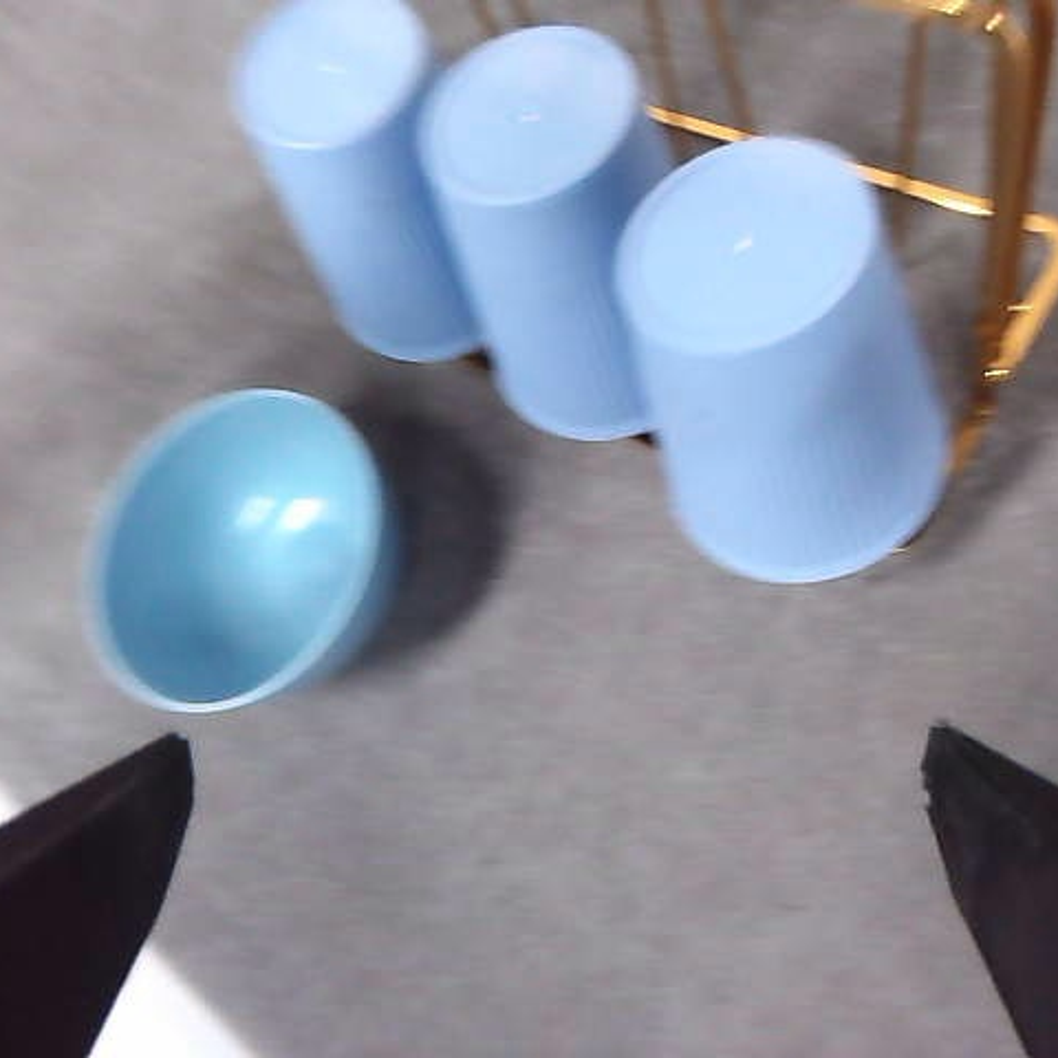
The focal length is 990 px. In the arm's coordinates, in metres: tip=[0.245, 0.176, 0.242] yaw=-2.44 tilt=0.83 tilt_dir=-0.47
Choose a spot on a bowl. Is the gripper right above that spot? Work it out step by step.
Bowl: pixel (236, 549)
Where the gripper would land: (826, 864)
Gap right in the image: about -0.222 m
Gap up in the image: about 0.122 m
Image right, in the arm's axes = (cos(yaw), sin(yaw)) = (cos(-2.44), sin(-2.44)) = (-0.764, -0.645)
Image up, in the arm's axes = (-sin(yaw), cos(yaw)) = (0.645, -0.764)
Move = gap right * image right + gap up * image up = -0.222 * (-0.764, -0.645) + 0.122 * (0.645, -0.764) = (0.248, 0.050) m
Target = tip + move = (0.245, 0.176) + (0.248, 0.050) = (0.493, 0.226) m
Length of the move = sqrt(0.248^2 + 0.050^2) = 0.253 m
Lined up (within 0.02 m)? 0.253 >= 0.02, so no
